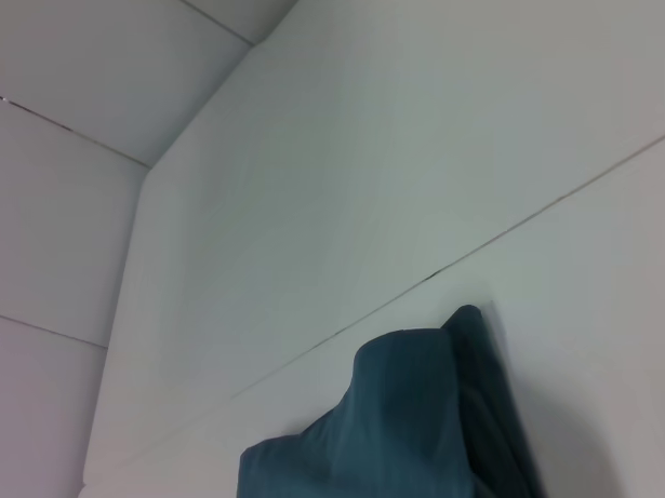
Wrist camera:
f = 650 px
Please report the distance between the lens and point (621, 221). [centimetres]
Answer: 37.5
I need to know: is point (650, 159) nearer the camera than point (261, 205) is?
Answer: Yes.
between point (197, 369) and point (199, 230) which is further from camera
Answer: point (199, 230)
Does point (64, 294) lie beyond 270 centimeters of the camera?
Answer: No.
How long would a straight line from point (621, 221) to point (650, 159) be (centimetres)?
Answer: 3.9
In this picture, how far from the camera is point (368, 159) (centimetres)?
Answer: 63.2
